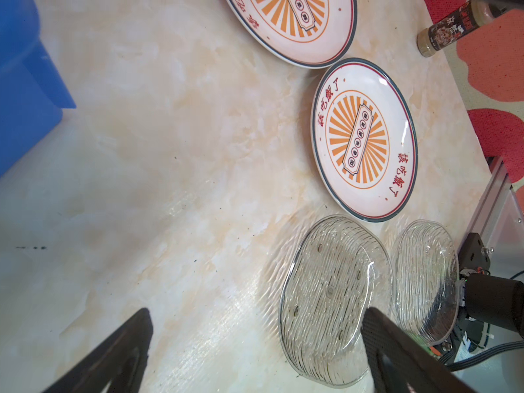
Is more or less of the white dark-rimmed plate at (x=362, y=124) found on the photo's left half than on its right half?
less

For someone behind the camera facing the same way, is the white dark-rimmed plate at (x=362, y=124) on their left-hand side?
no

